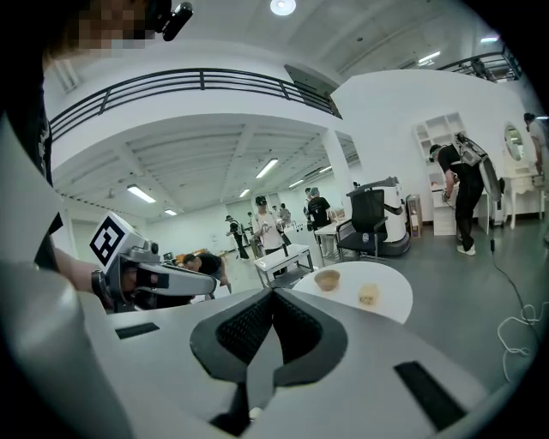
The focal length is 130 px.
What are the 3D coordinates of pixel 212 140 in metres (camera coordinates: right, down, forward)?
(-1.078, -1.426, 1.868)

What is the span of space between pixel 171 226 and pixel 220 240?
79.31 inches

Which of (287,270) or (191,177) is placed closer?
(287,270)

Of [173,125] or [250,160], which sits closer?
[173,125]

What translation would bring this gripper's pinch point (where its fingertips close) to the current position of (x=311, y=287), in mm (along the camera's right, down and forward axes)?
(181, 254, 456)

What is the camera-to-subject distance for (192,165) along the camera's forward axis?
7.786 feet

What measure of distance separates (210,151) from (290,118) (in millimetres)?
1576

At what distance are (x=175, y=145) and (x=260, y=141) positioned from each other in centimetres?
163.5

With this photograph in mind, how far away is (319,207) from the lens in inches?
101.14

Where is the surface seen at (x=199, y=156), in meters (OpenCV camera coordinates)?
(-1.484, -1.308, 2.159)

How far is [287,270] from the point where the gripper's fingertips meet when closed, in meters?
1.993

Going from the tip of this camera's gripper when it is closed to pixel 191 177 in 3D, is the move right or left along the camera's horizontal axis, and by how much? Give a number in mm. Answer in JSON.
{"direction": "left", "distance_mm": 2101}

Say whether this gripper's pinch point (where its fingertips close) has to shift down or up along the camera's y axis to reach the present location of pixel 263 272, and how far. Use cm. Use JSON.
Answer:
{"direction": "down", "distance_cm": 51.8}

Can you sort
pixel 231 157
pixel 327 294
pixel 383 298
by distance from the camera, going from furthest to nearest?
pixel 231 157 > pixel 327 294 > pixel 383 298

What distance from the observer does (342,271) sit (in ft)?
1.948

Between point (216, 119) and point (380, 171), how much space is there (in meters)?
3.174

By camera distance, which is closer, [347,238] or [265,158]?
[347,238]

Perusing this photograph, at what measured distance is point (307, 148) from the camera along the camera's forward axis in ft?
10.323

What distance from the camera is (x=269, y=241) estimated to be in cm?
207.2

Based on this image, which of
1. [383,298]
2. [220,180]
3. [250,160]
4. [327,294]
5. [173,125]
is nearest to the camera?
[383,298]

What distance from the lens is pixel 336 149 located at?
2.166 meters

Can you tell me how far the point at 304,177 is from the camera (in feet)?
17.089

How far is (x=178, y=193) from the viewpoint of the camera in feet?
10.958

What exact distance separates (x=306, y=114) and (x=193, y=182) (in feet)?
10.372

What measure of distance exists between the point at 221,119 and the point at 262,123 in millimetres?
605

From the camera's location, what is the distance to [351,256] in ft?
6.264

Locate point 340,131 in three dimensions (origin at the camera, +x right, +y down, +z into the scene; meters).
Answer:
(1.451, -2.016, 2.311)
